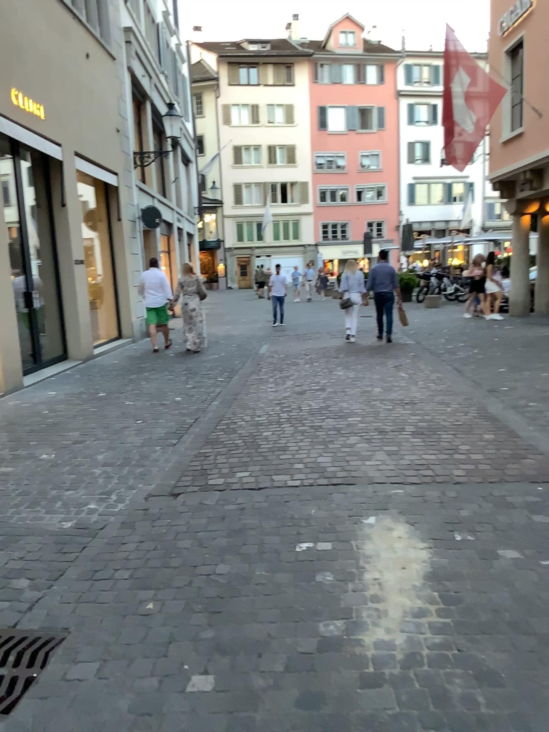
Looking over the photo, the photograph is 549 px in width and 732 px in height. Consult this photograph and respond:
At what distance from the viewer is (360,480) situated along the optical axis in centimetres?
390

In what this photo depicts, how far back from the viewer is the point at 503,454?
167 inches

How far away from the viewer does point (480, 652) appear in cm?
210

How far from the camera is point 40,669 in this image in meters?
2.21

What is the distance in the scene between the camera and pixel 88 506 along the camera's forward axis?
3.70 m

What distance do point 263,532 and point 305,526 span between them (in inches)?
9.1

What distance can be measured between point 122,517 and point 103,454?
1.29m

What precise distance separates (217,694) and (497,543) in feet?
5.19

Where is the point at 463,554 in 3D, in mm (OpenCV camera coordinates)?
(878, 910, 2809)

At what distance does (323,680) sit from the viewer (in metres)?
2.00

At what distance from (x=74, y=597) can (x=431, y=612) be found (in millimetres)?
1528

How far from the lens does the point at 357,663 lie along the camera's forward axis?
6.79 feet

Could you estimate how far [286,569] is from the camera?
9.09 ft

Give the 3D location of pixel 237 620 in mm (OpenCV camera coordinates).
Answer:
(-141, 1032, 2389)

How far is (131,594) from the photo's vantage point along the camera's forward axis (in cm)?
266

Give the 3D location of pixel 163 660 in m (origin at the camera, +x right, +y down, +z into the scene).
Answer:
(-0.40, 1.09, 2.19)
